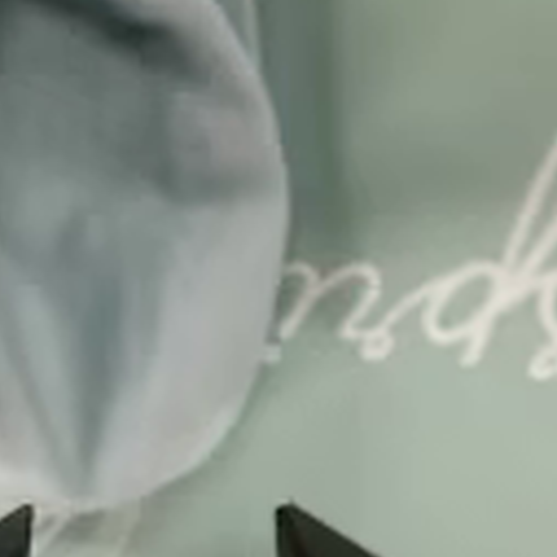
(1) Tell me by how much point (252, 396) is farther from the camera than point (212, 50). In centimeters, please. Digits only.
Solution: 2.9
(2) am i right that point (199, 41) is further from camera than point (221, 453)
Solution: no
(3) How far does point (317, 524) lie from the point of view of this shot, in centimeters? Digits only.
Solution: 18.4
(4) Estimate, in the real 3D scene, the distance from point (331, 532) to point (199, 41). In centimeters, please. Digits only.
Solution: 9.1
(5) At what distance from the camera does point (331, 532) appear, in centimeters? Digits only.
Solution: 17.8
(6) How far off is point (300, 225) from whoever took this picture, in centimeters? Digits only.
Solution: 19.3
(7) How far apart, point to point, are point (317, 524) and point (221, 453), in centimeters? Digits only.
Solution: 4.3
